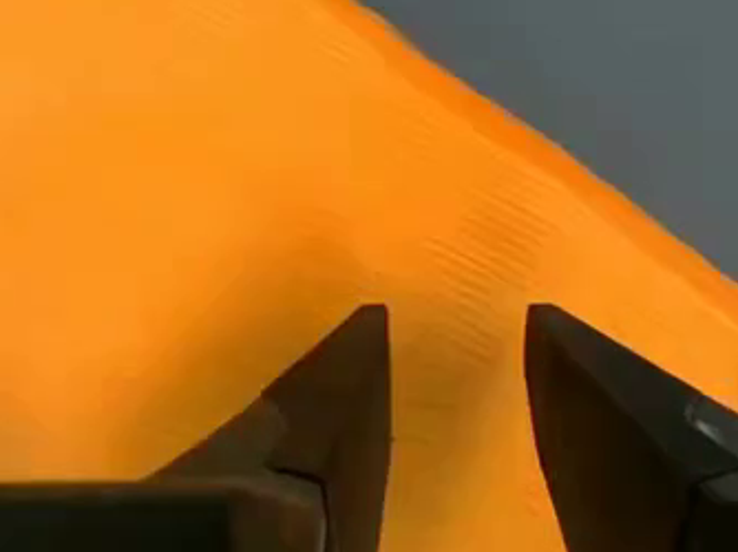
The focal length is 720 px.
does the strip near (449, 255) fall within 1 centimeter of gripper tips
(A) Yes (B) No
(B)

